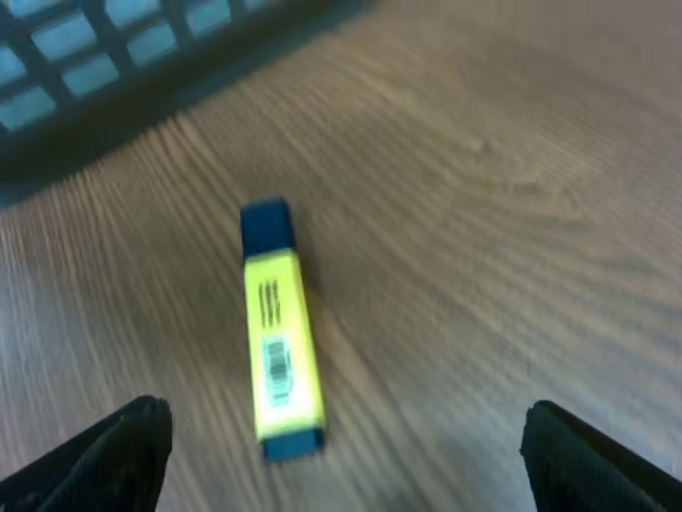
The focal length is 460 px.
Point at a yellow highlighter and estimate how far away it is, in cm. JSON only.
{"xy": [283, 354], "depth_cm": 17.8}
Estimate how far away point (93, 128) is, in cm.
26.5
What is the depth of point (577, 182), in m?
0.226
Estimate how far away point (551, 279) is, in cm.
19.9
